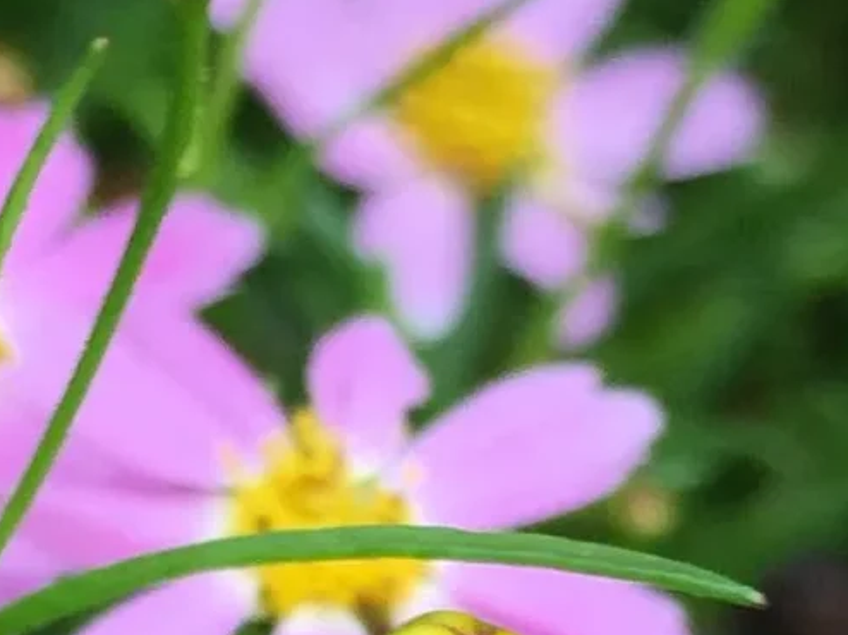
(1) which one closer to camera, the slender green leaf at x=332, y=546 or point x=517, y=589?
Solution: the slender green leaf at x=332, y=546
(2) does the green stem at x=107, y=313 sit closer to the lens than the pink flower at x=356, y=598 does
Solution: yes
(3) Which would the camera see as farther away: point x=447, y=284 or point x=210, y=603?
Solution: point x=447, y=284
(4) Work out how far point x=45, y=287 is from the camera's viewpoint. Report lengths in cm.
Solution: approx. 12.6 cm
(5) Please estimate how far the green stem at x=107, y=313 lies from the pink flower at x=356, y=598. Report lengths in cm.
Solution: approx. 2.7 cm
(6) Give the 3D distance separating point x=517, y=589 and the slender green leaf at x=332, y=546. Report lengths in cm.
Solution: approx. 2.5 cm
